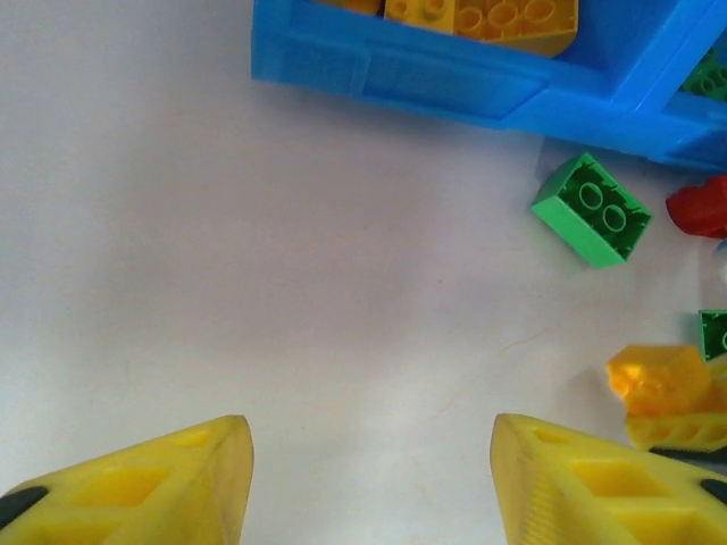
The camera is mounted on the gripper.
The distance from the green lego at (591, 209) to the surface at (316, 284) is 5.2in.
The distance from the tray wall at (454, 85) to the surface at (314, 122) is 2.6in.
The distance from the surface at (417, 258) to the surface at (277, 178) is 2.8in.
The distance from the surface at (318, 56) to the surface at (457, 461) is 6.8in.
Of the surface at (459, 334) and the tray wall at (454, 85), the more distant from the viewpoint is the surface at (459, 334).
From the viewpoint of this photo, the green lego at (591, 209) is 8.2in away.
